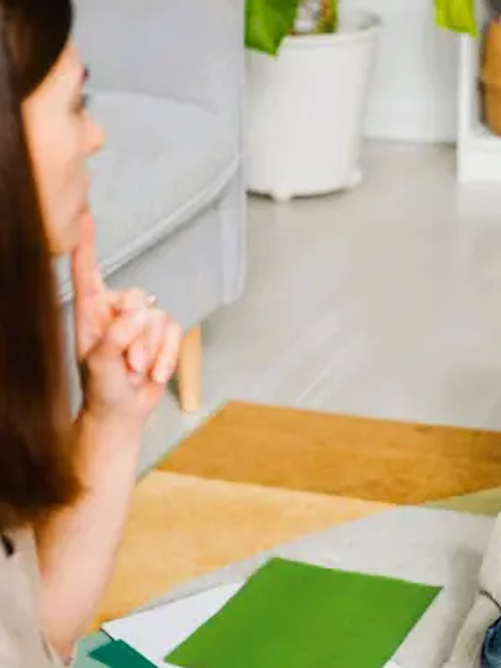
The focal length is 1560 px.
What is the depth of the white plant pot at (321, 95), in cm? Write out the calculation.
Edge pixels: (348, 11), (348, 188)
Physical span ≈ 37.3 cm
Span in the image = 188 - 11 = 177 px
Distance = focal length * physical span / span in the image = 1560 * 37.3 / 177 = 328.7 cm
